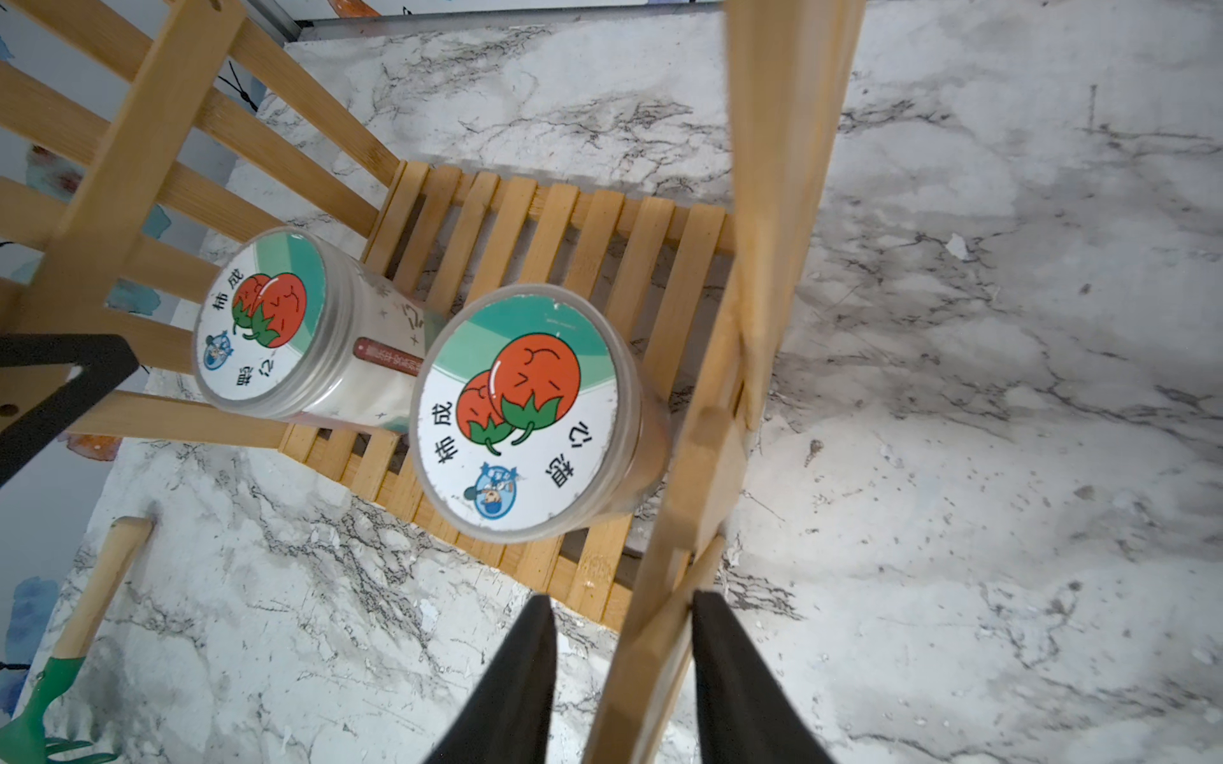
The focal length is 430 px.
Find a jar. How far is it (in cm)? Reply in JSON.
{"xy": [537, 433], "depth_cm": 13.9}
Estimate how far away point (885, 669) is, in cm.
18.5
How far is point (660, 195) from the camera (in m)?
0.267
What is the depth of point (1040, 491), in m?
0.184
